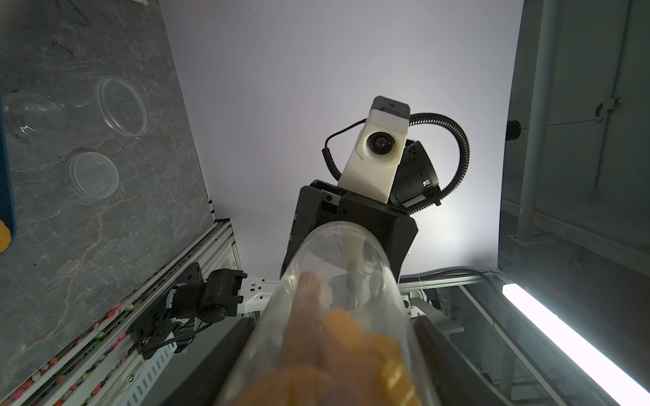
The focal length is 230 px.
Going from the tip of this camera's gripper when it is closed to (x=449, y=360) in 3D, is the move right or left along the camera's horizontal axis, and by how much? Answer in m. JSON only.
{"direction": "right", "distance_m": 0.037}

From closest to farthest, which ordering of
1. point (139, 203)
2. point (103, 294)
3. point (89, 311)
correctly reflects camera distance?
point (89, 311)
point (103, 294)
point (139, 203)

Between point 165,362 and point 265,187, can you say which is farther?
point 265,187

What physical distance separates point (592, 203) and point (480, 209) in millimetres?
2199

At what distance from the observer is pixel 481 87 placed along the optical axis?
63.9 centimetres

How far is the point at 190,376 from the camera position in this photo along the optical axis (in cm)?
6.6

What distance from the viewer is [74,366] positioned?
0.977 ft

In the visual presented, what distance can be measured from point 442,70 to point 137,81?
718 mm

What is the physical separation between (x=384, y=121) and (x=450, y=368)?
5.49 inches

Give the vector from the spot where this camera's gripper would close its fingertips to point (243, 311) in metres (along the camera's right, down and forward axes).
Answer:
(-0.158, 0.145, 0.332)

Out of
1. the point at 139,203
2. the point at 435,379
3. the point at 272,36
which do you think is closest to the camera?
the point at 435,379

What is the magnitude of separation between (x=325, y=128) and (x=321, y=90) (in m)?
0.096

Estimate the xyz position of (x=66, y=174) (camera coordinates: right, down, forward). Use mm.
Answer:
(-345, -32, 300)

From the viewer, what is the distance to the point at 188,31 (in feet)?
1.889

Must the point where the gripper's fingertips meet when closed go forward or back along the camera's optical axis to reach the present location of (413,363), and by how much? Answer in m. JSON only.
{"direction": "back", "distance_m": 0.032}

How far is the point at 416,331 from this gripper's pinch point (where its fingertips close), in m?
0.035

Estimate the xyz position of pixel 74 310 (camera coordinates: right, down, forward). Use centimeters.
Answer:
(-32.8, 13.4, 29.4)

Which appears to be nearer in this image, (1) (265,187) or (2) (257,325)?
(2) (257,325)

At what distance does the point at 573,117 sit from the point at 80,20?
301.2 cm

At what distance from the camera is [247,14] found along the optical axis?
578 mm

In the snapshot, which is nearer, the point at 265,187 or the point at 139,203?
the point at 139,203

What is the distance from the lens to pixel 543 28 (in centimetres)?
163.2

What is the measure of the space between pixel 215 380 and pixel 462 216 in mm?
826

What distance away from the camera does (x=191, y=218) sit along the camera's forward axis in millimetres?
556

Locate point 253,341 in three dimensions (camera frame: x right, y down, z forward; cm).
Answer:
(-2.2, 3.9, 6.7)

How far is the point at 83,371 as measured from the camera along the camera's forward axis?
0.300 meters

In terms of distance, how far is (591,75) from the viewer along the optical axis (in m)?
1.882
